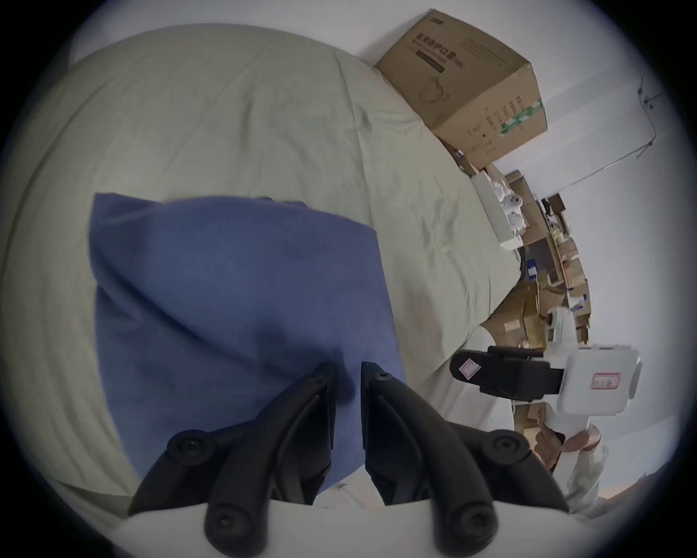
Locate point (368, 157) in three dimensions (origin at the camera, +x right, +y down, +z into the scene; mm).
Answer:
(29, -181, 270)

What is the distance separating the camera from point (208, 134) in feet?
0.47

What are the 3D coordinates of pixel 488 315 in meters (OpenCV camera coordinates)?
(0.285, 0.073, 0.357)

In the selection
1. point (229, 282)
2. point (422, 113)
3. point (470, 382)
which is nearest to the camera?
point (229, 282)

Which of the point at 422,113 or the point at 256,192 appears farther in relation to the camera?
the point at 422,113

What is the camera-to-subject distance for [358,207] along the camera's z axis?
0.22 metres

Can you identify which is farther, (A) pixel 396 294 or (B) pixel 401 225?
(B) pixel 401 225

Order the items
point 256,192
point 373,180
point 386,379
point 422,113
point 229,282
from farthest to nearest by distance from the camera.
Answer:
point 422,113
point 373,180
point 256,192
point 229,282
point 386,379

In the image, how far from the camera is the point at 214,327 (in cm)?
10.3

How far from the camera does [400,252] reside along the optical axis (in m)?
0.24

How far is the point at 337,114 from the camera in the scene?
0.27 metres

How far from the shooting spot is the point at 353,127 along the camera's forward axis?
0.28 meters

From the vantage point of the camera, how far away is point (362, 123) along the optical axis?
0.993 feet

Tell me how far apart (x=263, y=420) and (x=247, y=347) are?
0.06 metres

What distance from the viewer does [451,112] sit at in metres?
0.50

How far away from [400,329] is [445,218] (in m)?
0.26

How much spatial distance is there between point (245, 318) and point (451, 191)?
19.79 inches

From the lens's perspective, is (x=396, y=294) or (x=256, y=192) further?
(x=396, y=294)

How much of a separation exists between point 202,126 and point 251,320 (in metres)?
0.21

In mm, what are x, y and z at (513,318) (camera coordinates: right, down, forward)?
(965, 225, 944)

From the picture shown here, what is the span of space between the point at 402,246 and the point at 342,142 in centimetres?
17.0

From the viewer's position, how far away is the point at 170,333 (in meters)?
0.09

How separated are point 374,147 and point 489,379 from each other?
357 millimetres
